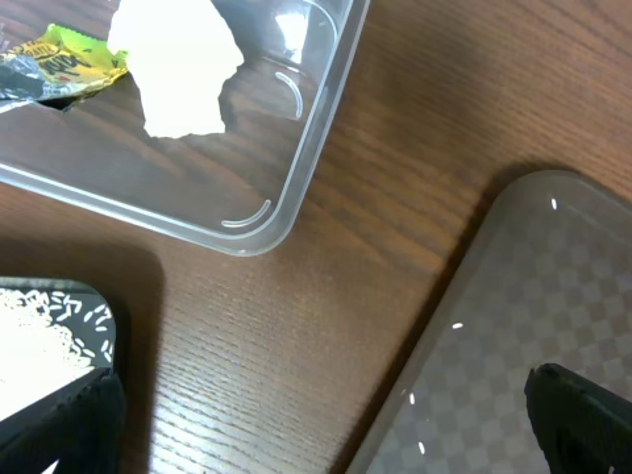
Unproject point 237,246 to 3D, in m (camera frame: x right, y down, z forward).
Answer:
(-0.046, 0.006, 0.255)

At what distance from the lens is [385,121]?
27.0cm

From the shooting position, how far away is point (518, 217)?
0.873 feet

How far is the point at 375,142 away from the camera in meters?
0.27

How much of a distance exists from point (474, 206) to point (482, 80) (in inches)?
3.30

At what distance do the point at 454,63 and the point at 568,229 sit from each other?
130 mm

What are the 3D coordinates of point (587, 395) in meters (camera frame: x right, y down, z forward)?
(0.048, 0.028, 0.074)

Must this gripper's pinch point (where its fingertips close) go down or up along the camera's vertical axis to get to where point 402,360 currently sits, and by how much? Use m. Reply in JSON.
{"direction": "down", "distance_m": 0.040}

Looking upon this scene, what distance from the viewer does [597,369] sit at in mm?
261

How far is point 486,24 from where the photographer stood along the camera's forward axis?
0.923 feet

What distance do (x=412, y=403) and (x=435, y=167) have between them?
0.14 m

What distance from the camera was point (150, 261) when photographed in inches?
9.88

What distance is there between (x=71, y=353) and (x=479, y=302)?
0.24m

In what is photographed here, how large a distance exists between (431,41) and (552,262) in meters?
0.16

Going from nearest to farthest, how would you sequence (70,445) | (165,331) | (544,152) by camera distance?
(70,445)
(165,331)
(544,152)

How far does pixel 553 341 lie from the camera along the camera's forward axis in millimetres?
261

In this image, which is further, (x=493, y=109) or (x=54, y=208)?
(x=493, y=109)

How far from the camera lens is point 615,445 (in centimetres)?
6.6

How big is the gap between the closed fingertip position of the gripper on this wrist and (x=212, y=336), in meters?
0.17

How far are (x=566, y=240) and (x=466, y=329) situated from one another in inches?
3.45

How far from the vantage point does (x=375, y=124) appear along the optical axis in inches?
10.59

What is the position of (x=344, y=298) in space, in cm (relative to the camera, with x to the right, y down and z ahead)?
(1.7, 3.7, 25.7)

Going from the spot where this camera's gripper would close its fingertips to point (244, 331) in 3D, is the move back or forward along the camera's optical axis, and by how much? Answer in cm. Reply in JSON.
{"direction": "forward", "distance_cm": 15.6}

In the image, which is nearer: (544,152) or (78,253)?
(78,253)

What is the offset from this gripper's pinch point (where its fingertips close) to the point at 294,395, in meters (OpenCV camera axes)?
(-0.014, 0.059, 0.154)

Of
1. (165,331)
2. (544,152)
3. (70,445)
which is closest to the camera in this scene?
(70,445)

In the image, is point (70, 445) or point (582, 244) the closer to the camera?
point (70, 445)
